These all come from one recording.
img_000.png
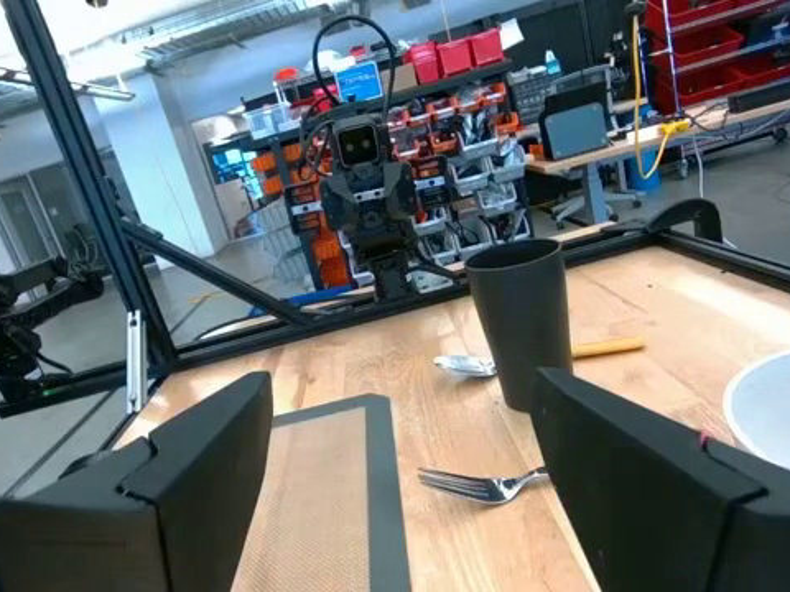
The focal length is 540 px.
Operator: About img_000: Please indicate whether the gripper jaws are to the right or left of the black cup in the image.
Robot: Left.
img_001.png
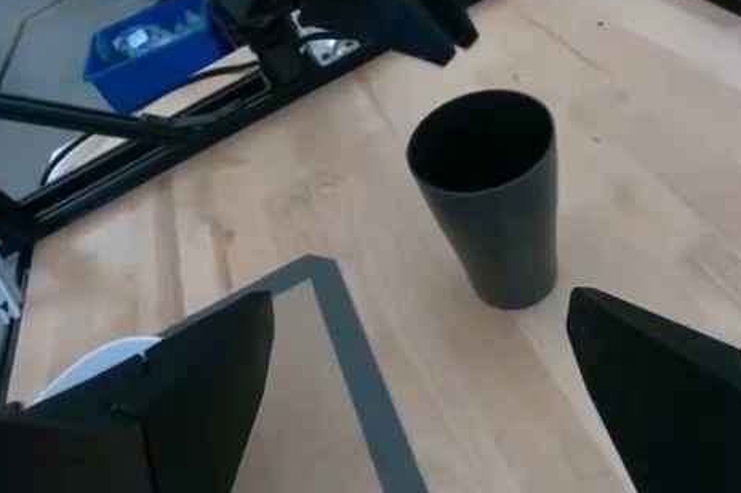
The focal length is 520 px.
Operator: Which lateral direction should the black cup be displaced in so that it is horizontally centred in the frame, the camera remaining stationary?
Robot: Left.
